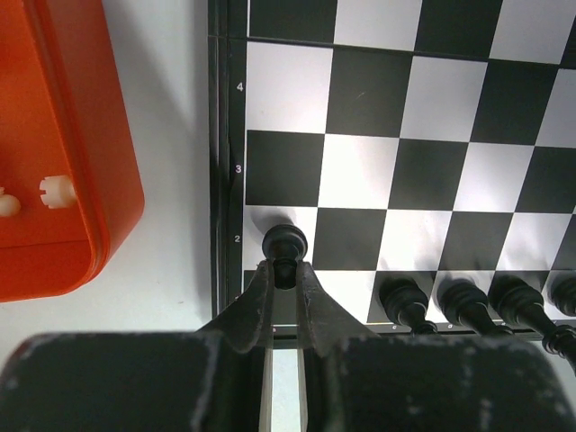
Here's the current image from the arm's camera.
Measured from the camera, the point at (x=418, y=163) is 7 in away.
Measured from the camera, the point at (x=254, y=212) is 7 in away.
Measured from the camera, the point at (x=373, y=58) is 6 in away.
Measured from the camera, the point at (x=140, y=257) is 8 in away.
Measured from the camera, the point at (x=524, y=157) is 7 in away.
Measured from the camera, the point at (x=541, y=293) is 8 in away.
